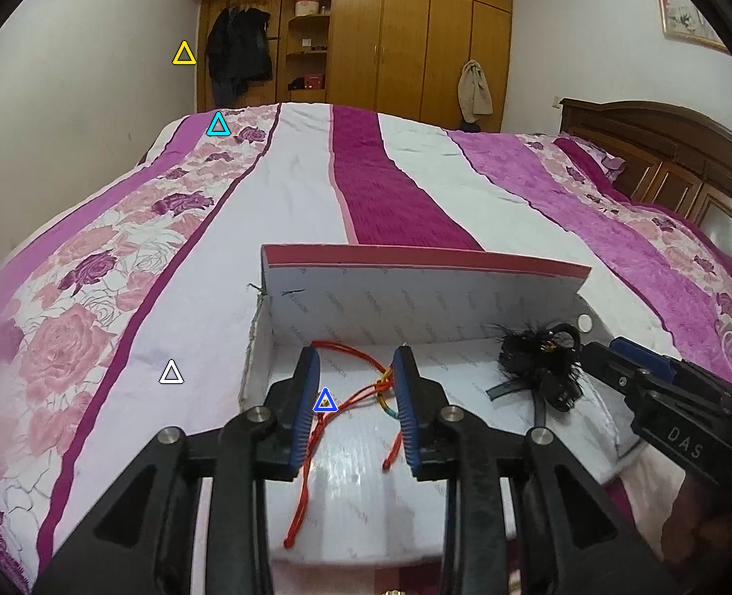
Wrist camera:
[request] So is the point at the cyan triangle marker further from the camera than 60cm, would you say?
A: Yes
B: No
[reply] A
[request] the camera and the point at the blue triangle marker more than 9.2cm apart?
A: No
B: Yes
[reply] B
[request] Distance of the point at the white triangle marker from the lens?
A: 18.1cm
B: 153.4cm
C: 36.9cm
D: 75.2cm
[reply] A
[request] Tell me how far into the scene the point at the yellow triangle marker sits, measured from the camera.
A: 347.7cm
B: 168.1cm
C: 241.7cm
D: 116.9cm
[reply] B
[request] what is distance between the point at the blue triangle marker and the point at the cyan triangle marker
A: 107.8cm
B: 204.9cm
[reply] A
